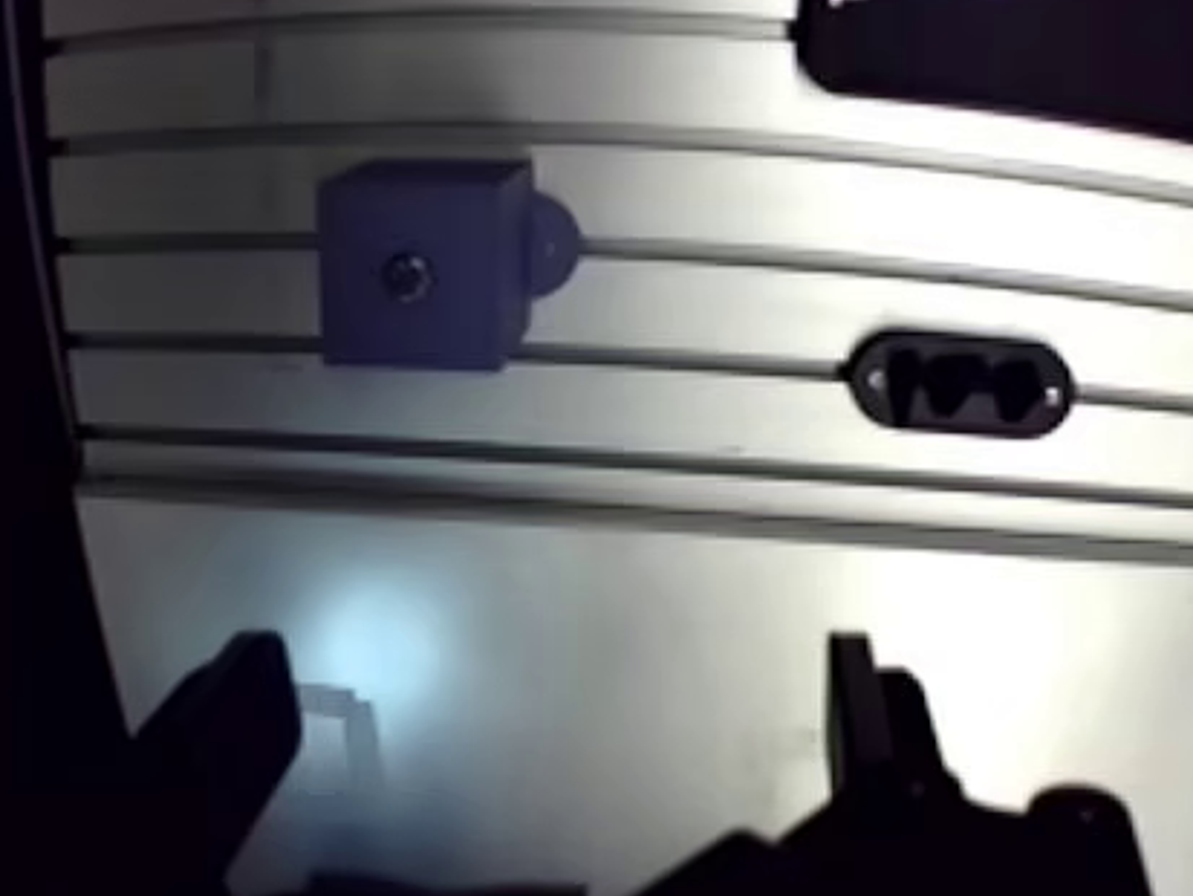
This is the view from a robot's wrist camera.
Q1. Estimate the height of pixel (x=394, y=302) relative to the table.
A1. 6.9 cm

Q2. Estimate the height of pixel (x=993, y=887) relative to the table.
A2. 38.6 cm

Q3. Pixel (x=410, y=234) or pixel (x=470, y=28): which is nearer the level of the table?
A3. Pixel (x=470, y=28)

